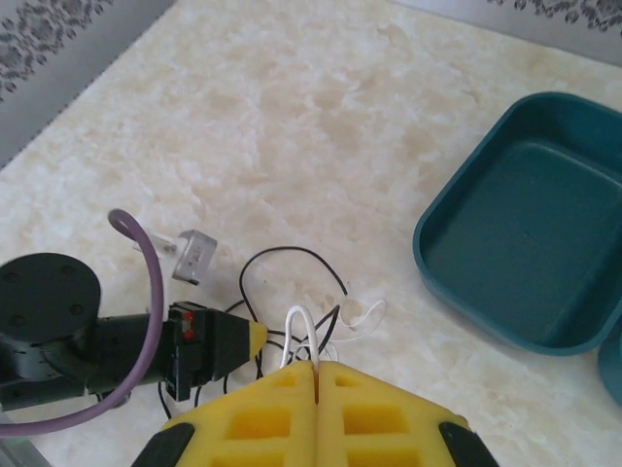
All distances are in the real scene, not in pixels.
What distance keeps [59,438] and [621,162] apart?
2.033 feet

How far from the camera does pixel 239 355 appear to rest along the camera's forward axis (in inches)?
12.90

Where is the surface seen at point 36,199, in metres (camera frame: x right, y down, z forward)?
(-0.364, -0.050, 0.502)

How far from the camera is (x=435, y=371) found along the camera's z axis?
34.8 cm

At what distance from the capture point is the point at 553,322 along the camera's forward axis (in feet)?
1.131

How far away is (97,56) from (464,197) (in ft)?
2.015

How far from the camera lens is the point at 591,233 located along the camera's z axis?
0.373m

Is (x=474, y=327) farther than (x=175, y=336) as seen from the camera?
Yes

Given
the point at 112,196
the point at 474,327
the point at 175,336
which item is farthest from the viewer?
the point at 112,196

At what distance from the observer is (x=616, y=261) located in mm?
343

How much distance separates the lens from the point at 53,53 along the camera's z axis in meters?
0.569

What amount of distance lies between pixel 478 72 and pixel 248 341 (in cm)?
42.7

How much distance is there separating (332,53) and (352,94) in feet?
0.276

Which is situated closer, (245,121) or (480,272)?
(480,272)

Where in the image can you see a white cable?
(313,336)

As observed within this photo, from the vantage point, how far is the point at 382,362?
358 millimetres

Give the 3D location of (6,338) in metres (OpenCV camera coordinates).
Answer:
(-0.153, 0.051, 0.190)

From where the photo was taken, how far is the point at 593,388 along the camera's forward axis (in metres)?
0.324
